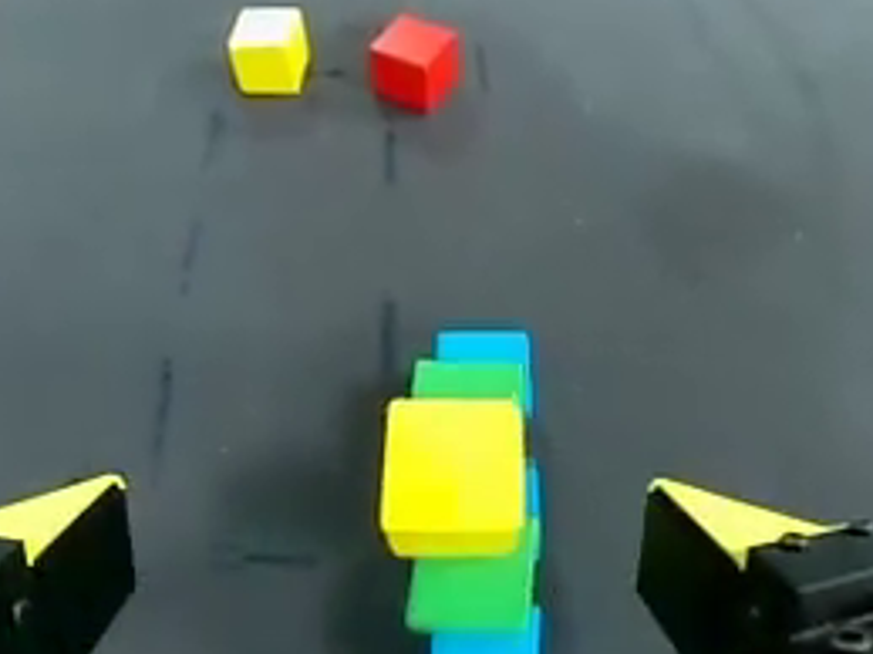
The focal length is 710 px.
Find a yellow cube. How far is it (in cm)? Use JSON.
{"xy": [453, 466], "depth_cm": 14.7}
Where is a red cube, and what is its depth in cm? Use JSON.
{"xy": [412, 55], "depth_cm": 31.4}
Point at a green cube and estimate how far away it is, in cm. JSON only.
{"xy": [460, 595], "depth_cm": 15.6}
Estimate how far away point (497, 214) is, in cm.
29.7
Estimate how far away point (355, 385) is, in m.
0.255
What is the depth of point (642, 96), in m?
0.334
